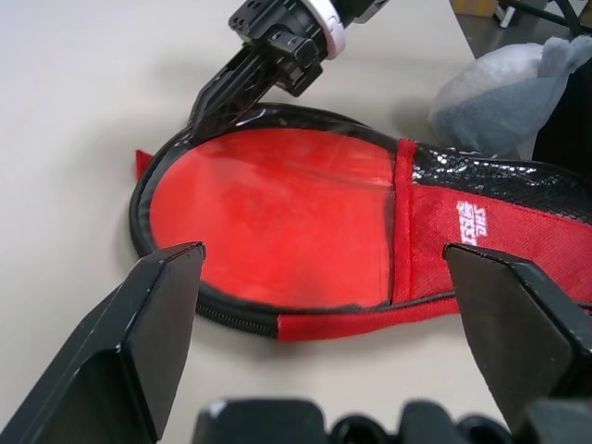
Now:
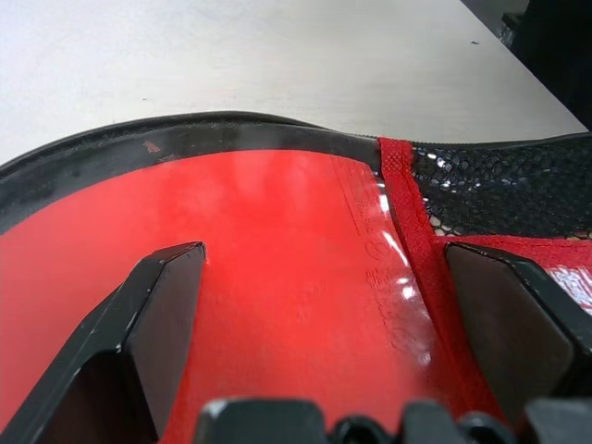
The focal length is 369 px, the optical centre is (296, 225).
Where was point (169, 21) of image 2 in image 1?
hidden
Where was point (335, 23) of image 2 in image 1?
[390, 70]
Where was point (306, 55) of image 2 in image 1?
[363, 90]
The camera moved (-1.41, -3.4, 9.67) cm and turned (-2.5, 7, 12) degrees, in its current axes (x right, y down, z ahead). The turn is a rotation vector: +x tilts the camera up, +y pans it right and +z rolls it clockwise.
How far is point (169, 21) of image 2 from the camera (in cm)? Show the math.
Same point in image 1: hidden, so can't triangulate
Estimated depth ≈ 26.6 cm
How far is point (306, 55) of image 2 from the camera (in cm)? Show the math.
Same point in image 1: (363, 90)
Lens distortion: small
Without the rotation = (363, 90) rotated by (2.5, -7, -12) degrees = (287, 67)
Parallax in x = 287 − 306 = -19 px
Pixels from centre = 287 − 296 = -9 px
Depth = (focal length × move right − pixels from centre × move ahead) ÷ parallax = (369 × (-1.41) − (-9) × 9.67) ÷ (-19) = (-520.29 − (-87.03)) ÷ (-19) = -433.26 ÷ (-19) = 22.8 cm
